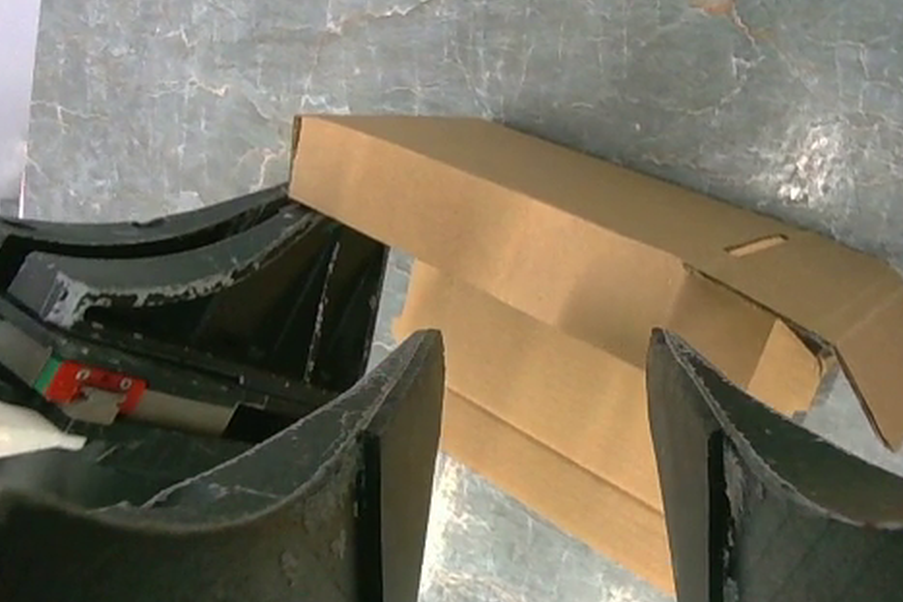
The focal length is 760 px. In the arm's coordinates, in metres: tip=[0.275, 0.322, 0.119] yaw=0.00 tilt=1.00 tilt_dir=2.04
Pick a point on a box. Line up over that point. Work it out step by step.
Box: at (577, 258)
Spot straight below the gripper: (603, 335)
Offset right in the image ≈ -0.007 m
Offset up in the image ≈ 0.017 m
Image right, in the arm's axes = (cos(yaw), sin(yaw)) = (cos(0.00), sin(0.00)) = (1.000, 0.000)
Image up, in the arm's axes = (-sin(yaw), cos(yaw)) = (0.000, 1.000)
Move = offset right × image right + offset up × image up = -0.007 × (1.000, 0.000) + 0.017 × (0.000, 1.000) = (-0.007, 0.017) m
Target = tip + move = (0.275, 0.322) + (-0.007, 0.017) = (0.268, 0.339) m
Length of the move = √((-0.007)² + 0.017²) = 0.018 m
Lined up already (within 0.02 m)? 0.018 < 0.02, so yes
